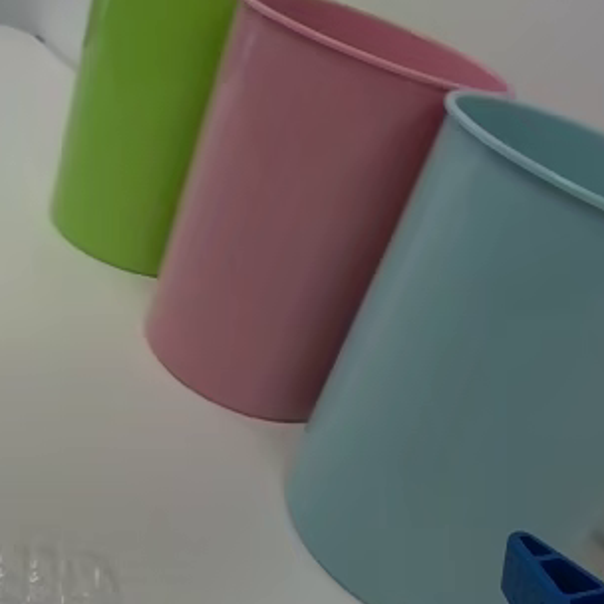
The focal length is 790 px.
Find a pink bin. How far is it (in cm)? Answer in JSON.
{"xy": [310, 142], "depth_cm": 39.7}
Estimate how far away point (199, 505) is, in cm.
40.7
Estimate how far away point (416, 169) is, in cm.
39.8
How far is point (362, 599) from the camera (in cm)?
38.4
